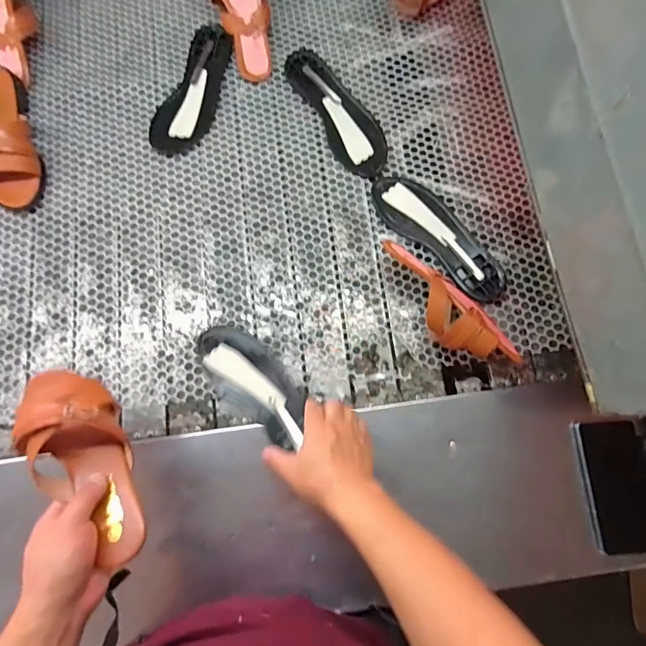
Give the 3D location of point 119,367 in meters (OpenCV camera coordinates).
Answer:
(-0.295, 0.065, 0.596)

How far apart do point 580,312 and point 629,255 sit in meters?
0.09

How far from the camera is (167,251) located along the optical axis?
63.6 centimetres

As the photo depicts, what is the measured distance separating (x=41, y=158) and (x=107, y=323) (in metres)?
0.30

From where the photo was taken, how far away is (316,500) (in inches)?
17.00

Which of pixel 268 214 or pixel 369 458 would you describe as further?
pixel 268 214

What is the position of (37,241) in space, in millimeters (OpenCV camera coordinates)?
(-442, -127, 638)

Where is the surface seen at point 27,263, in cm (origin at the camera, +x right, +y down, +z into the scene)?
(-45.2, -9.2, 63.0)

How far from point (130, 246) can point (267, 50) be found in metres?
0.41

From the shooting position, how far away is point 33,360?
1.960 ft

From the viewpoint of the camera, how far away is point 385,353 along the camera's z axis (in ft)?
1.98

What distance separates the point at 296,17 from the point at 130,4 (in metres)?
0.30

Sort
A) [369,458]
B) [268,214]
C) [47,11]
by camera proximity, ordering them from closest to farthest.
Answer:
[369,458] → [268,214] → [47,11]

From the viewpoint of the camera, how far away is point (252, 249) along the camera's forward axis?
25.21 inches

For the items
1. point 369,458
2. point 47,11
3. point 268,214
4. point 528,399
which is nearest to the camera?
point 369,458

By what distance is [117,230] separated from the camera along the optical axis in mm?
647

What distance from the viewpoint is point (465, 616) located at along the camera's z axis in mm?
328

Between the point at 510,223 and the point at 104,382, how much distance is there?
658 millimetres

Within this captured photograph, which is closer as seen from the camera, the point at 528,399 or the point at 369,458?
the point at 369,458

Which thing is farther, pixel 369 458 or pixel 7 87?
pixel 7 87

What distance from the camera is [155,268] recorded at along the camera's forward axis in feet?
2.06

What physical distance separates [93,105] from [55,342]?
15.97 inches

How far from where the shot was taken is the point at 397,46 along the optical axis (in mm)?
721
